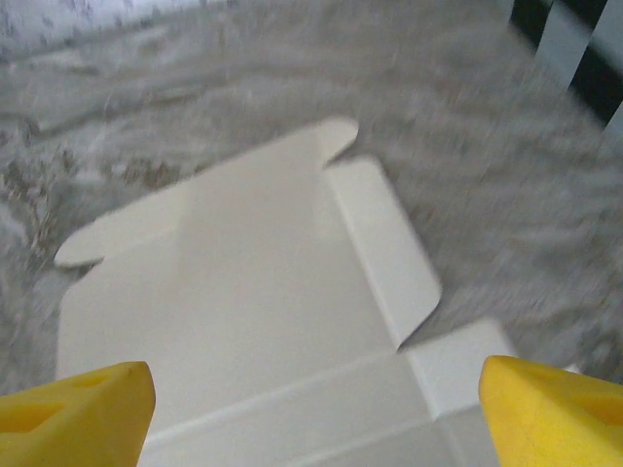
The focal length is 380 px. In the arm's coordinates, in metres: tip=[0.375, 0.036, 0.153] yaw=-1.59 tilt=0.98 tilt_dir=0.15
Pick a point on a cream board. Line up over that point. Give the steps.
Cream board: at (269, 281)
Where the gripper would land: (376, 416)
Offset right in the image ≈ -0.064 m
Offset up in the image ≈ 0.085 m
Image right, in the arm's axes = (cos(yaw), sin(yaw)) = (cos(-1.59), sin(-1.59)) = (-0.019, -1.000)
Image up, in the arm's axes = (-sin(yaw), cos(yaw)) = (1.000, -0.019)
Move = offset right × image right + offset up × image up = -0.064 × (-0.019, -1.000) + 0.085 × (1.000, -0.019) = (0.086, 0.062) m
Goal = tip + move = (0.375, 0.036) + (0.086, 0.062) = (0.461, 0.098) m
Distance to move = √(0.086² + 0.062²) = 0.106 m
Lined up already (within 0.02 m)? 0.106 ≥ 0.02, so no
